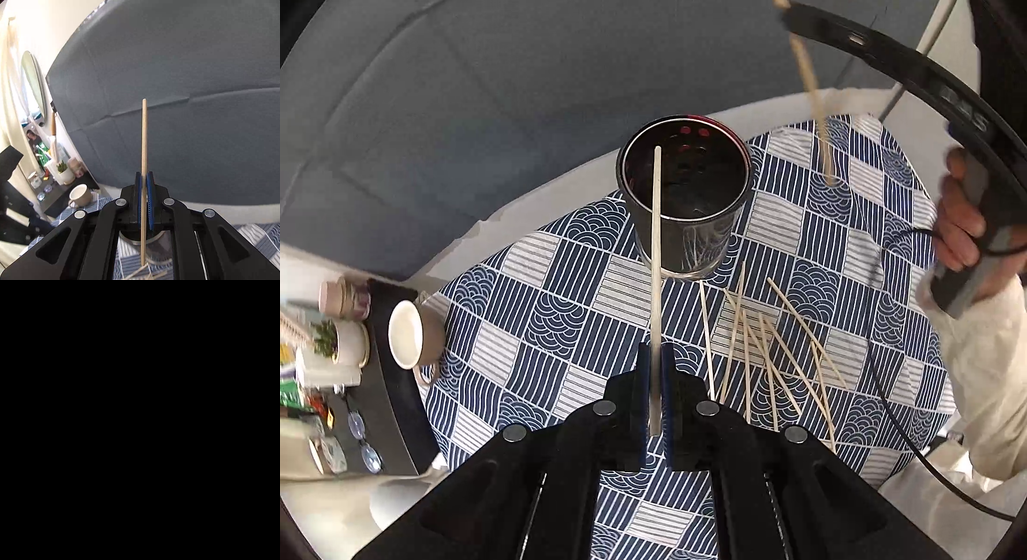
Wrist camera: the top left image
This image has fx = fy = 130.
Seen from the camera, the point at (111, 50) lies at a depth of 243mm.
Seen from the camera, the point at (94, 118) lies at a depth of 393mm.
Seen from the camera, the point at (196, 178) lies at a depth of 295mm.
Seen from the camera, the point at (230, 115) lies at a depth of 185mm.
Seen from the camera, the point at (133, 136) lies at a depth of 338mm.
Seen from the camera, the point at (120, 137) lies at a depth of 367mm.
